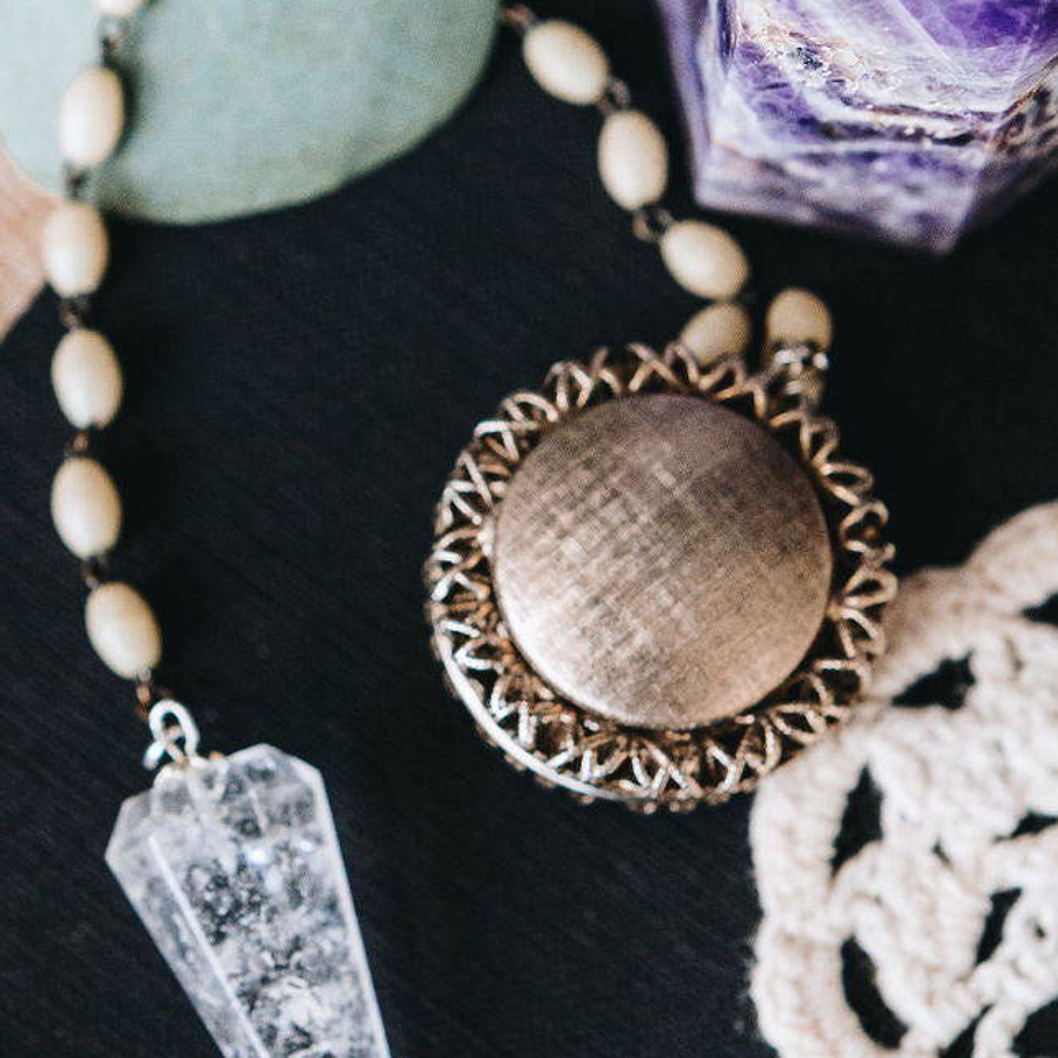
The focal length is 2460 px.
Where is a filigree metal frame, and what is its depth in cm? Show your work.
Location: (649, 748)
Edge pixels: (459, 697), (871, 480)
Apparent size = √((871 - 459)² + (697 - 480)²) = 466 px
Physical size ≈ 2.9 cm
Distance = focal length × physical size / apparent size = 2460 × 2.9 / 466 = 15.3 cm
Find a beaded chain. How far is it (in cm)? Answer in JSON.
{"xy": [102, 138], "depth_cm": 17.1}
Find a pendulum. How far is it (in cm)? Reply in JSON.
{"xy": [257, 802], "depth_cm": 15.7}
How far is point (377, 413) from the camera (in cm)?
17.0
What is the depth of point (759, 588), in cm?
14.9
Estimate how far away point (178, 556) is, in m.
0.169
